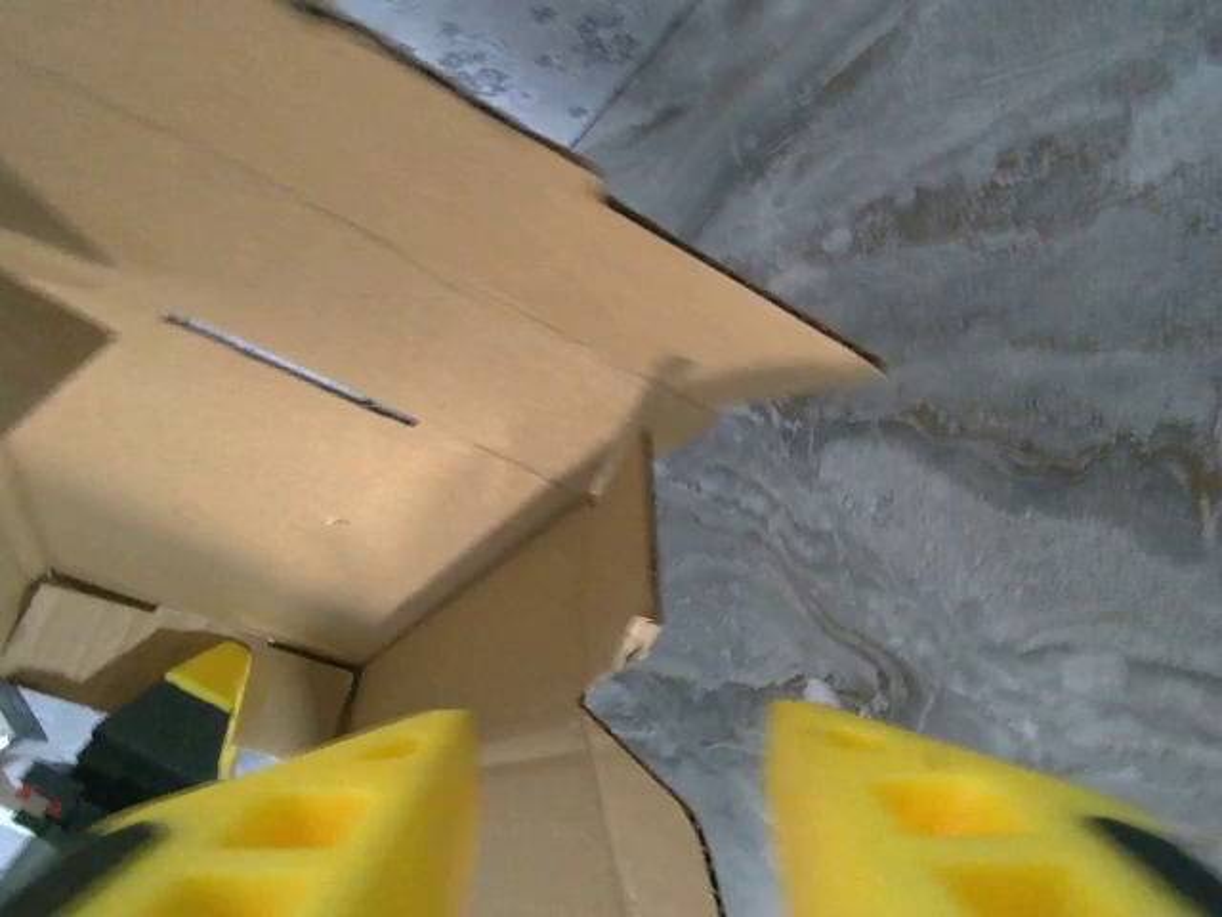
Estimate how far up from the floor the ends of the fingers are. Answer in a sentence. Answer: The tips are 27 cm up.
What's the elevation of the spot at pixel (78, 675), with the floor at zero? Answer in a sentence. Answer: It's 31 cm up.
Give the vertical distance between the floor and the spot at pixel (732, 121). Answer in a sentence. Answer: Its height is 0 cm.
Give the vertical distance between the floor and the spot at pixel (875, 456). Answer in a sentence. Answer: It's 0 cm up.
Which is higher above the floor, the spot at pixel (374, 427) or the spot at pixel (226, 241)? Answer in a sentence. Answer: It's the spot at pixel (226, 241).
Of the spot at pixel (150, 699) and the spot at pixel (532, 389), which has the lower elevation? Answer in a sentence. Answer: It's the spot at pixel (532, 389).
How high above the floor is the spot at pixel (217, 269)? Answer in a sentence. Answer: It's 30 cm up.
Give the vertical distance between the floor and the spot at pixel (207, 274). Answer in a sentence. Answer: It's 30 cm up.
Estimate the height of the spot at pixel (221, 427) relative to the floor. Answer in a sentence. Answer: Its height is 28 cm.
